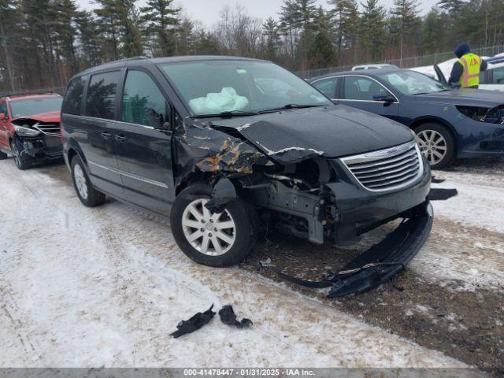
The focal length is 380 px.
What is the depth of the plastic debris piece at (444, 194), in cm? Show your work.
Endpoints: (428, 194), (458, 194)
Physical size ≈ 34.0 cm
Size in the image = 458 - 428 = 30 px
Distance = focal length * physical size / size in the image = 380 * 34.0 / 30 = 430.7 cm
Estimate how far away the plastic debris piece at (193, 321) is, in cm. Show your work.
Endpoints: (170, 336), (215, 311)
Physical size ≈ 34.9 cm
Size in the image = sqrt((215 - 170)^2 + (336 - 311)^2) = 51 px
Distance = focal length * physical size / size in the image = 380 * 34.9 / 51 = 260.0 cm
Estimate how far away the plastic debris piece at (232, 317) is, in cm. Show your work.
Endpoints: (222, 306), (249, 327)
Physical size ≈ 23.0 cm
Size in the image = sqrt((249 - 222)^2 + (327 - 306)^2) = 34 px
Distance = focal length * physical size / size in the image = 380 * 23.0 / 34 = 257.1 cm
